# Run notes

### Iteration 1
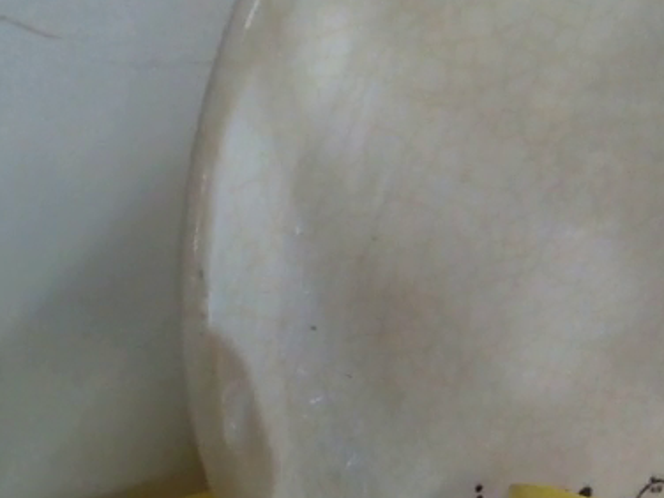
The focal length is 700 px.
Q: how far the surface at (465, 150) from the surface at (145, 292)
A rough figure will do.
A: 0.04 meters.

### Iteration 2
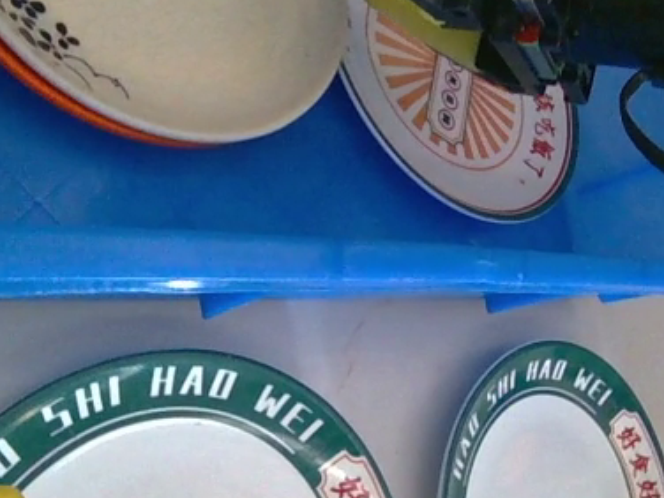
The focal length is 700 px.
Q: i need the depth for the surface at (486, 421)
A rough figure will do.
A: 0.32 meters.
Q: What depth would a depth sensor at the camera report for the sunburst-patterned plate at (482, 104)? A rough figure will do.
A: 0.37 meters.

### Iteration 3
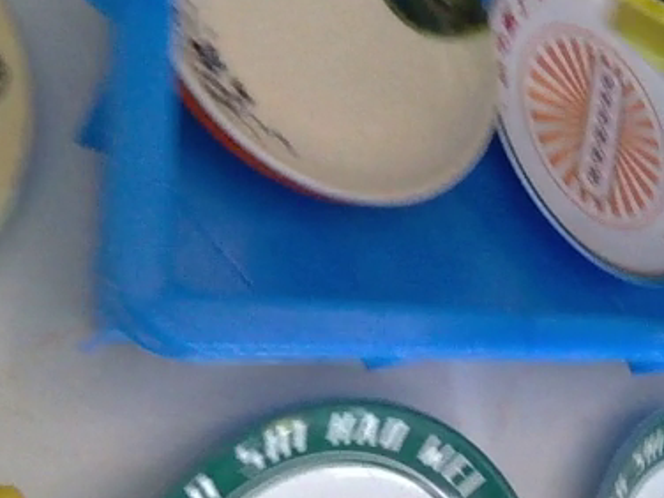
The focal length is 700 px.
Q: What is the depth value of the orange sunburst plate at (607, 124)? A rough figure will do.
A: 0.36 meters.
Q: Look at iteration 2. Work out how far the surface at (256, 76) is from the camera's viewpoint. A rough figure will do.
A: 0.27 meters.

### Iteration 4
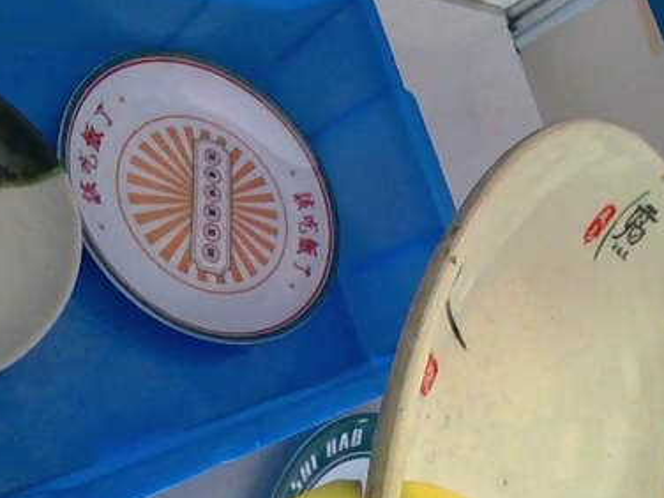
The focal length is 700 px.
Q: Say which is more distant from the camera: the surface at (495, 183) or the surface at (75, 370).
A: The surface at (75, 370).
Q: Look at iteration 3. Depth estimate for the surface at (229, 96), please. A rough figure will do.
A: 0.24 meters.
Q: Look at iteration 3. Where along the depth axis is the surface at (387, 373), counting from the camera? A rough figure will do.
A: 0.27 meters.
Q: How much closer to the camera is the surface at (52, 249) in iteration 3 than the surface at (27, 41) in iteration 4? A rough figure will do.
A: 0.14 meters.
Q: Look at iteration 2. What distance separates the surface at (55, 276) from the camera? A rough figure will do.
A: 0.14 meters.
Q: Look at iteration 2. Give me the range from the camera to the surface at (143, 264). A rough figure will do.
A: 0.15 meters.
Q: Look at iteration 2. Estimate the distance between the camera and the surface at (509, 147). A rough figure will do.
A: 0.37 meters.
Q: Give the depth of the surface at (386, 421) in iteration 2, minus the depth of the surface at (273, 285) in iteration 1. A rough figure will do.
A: 0.22 meters.
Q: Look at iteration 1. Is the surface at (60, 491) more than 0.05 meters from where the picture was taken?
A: Yep.
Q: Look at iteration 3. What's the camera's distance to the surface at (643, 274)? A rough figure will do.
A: 0.33 meters.
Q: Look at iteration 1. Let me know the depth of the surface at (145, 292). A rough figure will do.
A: 0.08 meters.
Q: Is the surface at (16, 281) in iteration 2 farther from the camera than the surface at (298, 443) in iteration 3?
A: Nope.
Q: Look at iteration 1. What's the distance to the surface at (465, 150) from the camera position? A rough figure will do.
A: 0.09 meters.
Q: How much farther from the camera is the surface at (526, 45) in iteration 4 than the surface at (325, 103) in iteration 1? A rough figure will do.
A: 0.77 meters.
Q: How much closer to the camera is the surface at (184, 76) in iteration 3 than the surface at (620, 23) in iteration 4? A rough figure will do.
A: 0.56 meters.
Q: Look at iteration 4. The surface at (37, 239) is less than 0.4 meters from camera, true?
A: Yep.
